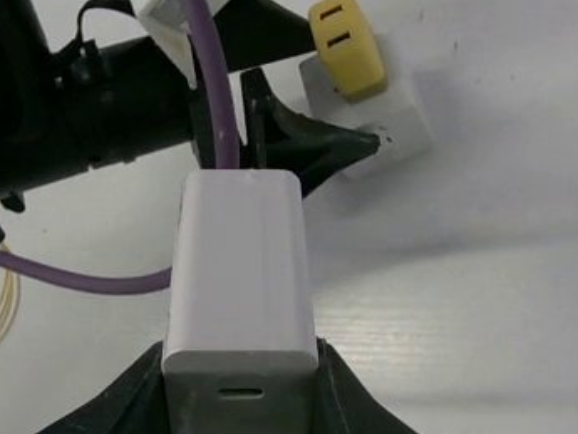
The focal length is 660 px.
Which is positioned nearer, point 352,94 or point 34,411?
point 352,94

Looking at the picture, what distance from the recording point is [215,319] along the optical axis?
0.398 ft

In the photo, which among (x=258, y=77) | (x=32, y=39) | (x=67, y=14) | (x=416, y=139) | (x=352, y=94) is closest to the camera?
(x=32, y=39)

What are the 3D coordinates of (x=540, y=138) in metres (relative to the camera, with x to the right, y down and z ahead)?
(0.147, -0.045, 0.394)

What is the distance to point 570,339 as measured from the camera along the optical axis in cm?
35.3

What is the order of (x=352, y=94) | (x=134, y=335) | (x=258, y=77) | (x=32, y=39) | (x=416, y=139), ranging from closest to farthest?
1. (x=32, y=39)
2. (x=258, y=77)
3. (x=352, y=94)
4. (x=416, y=139)
5. (x=134, y=335)

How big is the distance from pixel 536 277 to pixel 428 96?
0.447 ft

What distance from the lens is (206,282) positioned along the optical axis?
129 mm

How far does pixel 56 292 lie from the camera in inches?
20.18

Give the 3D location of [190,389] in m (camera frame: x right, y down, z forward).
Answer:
(-0.018, 0.032, 0.119)

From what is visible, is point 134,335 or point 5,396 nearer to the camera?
point 134,335

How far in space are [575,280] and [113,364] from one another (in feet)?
1.027

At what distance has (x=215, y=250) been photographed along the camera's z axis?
13.6cm

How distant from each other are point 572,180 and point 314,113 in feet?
0.496

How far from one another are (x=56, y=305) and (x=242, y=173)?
1.310 ft

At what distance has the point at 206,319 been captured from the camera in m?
0.121

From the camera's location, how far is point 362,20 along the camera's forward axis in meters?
0.348

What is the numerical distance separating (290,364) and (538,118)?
328mm

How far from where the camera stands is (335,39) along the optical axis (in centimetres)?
34.7

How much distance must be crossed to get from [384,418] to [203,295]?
4.5cm

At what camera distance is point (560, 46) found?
40.7cm

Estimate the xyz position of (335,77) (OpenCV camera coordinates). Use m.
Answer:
(0.025, -0.073, 0.358)

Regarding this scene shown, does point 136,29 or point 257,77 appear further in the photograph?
point 136,29
